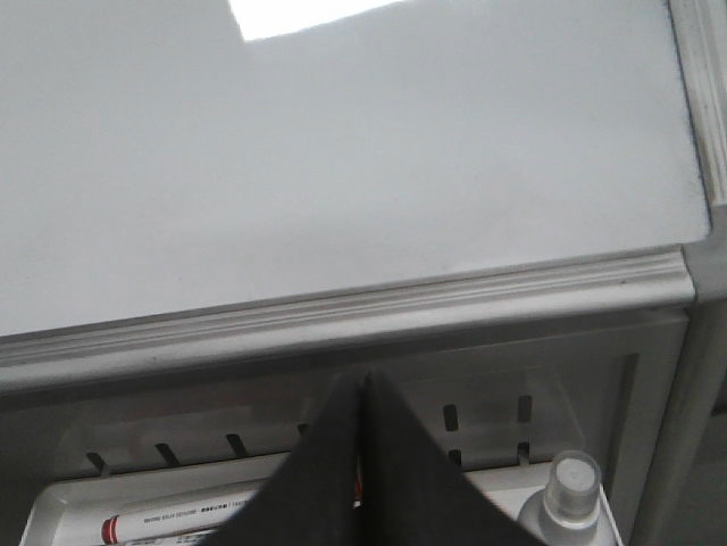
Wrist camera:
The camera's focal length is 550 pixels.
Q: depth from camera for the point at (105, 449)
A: 30.1 centimeters.
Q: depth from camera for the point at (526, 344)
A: 20.5 centimeters.
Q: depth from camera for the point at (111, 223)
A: 20.1 centimeters.
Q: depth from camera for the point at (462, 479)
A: 7.6 centimeters.
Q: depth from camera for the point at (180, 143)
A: 20.1 centimeters.
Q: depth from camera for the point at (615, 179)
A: 18.8 centimeters.
